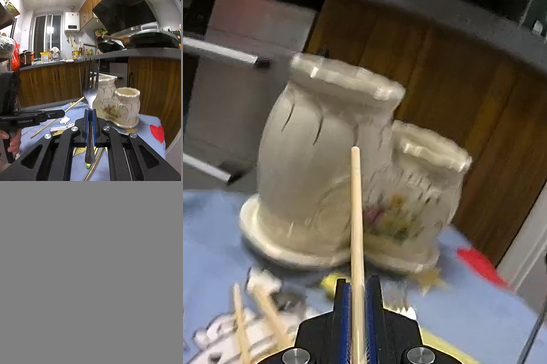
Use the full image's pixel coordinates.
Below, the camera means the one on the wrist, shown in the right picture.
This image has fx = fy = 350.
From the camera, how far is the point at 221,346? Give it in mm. 174
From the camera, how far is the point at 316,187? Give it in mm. 224
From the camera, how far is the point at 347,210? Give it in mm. 241
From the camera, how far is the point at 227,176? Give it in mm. 575
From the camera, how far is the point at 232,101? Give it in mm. 574
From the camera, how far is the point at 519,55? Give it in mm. 438
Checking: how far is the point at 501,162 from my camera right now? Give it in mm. 516
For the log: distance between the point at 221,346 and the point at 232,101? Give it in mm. 491
